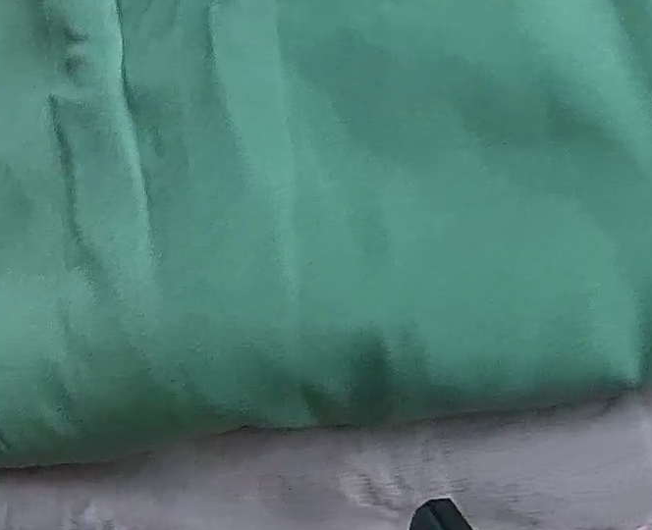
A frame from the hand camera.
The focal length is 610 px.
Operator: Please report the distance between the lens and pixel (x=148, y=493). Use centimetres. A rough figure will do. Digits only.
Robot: 17
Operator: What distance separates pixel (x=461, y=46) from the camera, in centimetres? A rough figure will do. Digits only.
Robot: 15
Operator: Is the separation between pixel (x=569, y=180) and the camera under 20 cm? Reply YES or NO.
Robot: YES
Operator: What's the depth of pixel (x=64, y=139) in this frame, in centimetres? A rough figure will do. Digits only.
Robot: 18
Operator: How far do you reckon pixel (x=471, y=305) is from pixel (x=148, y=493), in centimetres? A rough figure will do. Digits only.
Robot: 11
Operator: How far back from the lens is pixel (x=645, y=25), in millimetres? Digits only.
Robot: 132
